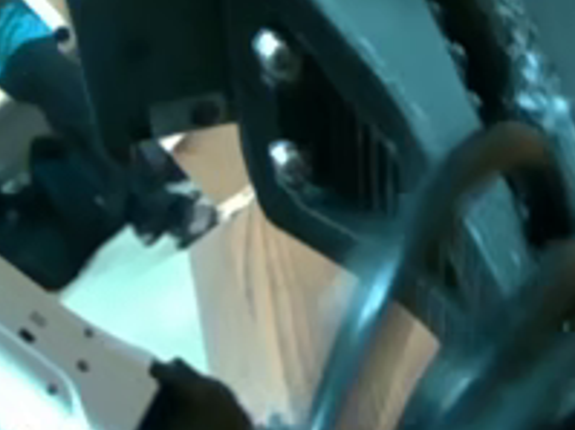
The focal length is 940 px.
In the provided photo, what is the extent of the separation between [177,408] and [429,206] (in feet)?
1.243

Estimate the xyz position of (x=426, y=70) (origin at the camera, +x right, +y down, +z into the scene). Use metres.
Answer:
(0.016, -0.017, 0.110)

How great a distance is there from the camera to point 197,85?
16.1cm

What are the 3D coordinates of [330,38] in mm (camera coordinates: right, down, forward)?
(5, -22, 117)

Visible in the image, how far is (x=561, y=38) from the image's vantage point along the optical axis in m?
0.111

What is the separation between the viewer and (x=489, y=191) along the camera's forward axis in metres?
0.104

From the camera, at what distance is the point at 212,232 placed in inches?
39.67

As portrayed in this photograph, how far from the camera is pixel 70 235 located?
3.455 metres

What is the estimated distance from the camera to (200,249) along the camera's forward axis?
996 mm

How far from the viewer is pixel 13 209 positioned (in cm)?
342.5

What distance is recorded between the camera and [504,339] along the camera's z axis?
9.7 cm

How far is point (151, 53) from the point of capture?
6.06 inches

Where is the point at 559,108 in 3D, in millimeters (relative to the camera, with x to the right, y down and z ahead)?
(31, -12, 107)

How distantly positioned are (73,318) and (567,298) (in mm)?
386
